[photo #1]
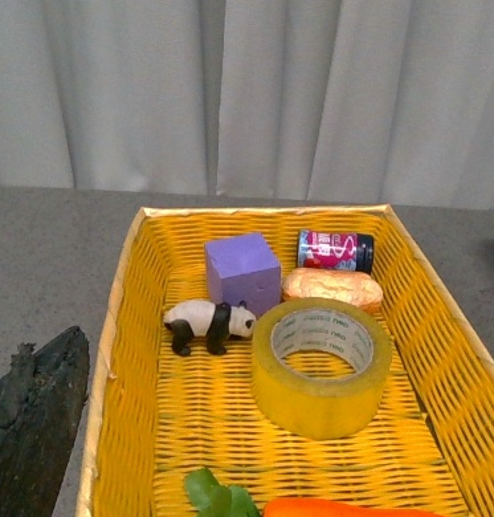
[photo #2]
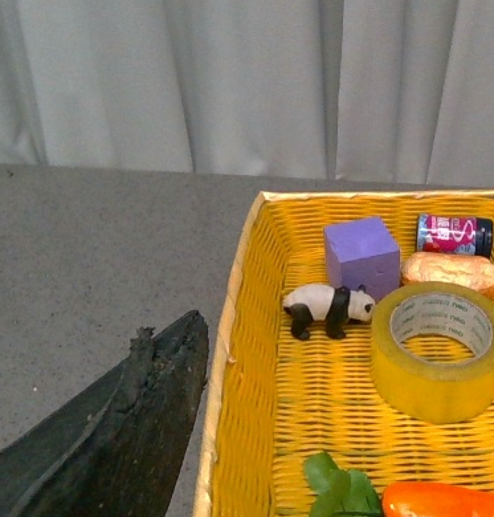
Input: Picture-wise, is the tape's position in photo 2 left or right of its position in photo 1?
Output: right
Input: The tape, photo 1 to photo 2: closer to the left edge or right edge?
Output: right edge
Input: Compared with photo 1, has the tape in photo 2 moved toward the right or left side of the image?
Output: right
